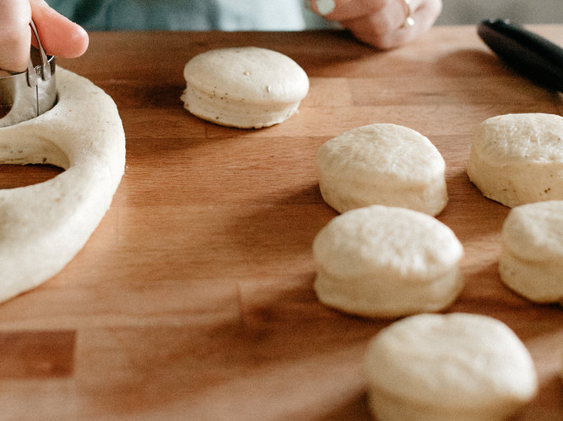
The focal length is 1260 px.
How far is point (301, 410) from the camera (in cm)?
51.4
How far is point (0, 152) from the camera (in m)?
0.652
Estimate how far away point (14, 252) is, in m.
0.563
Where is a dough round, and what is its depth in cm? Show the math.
Location: (446, 373)
Opposite edges: (366, 379), (534, 367)
Span in pixels = sqrt((534 - 366)^2 + (379 - 367)^2) = 168 px
Physical span ≈ 6.7 cm
Depth = focal length * physical span / span in pixels = 1260 * 6.7 / 168 = 50.2 cm
